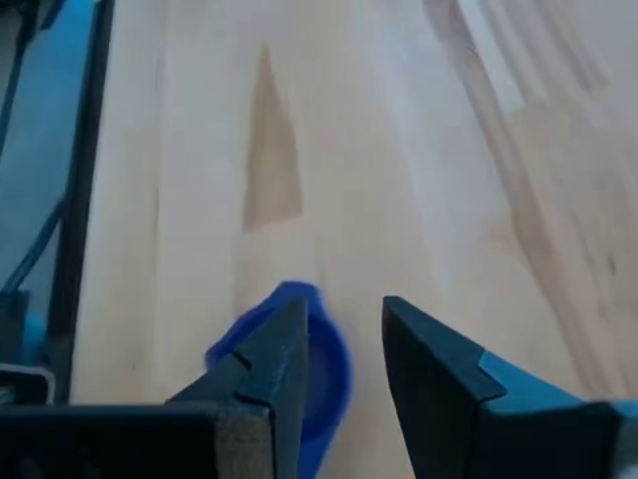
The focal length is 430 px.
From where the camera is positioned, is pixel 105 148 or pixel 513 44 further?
pixel 105 148

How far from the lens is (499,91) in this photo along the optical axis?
0.625 feet

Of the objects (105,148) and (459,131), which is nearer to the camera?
(459,131)

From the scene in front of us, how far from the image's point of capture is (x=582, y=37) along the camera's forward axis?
0.19 metres

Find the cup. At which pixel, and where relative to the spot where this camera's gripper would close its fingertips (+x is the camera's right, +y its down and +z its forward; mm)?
[328,375], offset (-5, 29, 43)

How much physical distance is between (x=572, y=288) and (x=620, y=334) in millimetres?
20

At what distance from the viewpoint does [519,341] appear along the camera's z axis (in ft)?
0.50

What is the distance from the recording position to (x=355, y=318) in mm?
175

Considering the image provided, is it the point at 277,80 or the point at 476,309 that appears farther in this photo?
the point at 277,80

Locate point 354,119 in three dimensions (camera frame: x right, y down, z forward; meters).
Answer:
(0.017, -0.059, 0.212)

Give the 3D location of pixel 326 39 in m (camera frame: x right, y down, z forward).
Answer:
(0.004, -0.111, 0.239)

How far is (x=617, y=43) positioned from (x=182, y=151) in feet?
0.70

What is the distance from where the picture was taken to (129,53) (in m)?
0.30

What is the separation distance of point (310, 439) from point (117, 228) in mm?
166

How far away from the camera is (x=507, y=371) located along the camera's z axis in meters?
0.07

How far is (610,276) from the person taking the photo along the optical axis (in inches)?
5.88

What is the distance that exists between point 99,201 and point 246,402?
9.36 inches

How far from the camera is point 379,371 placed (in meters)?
0.16
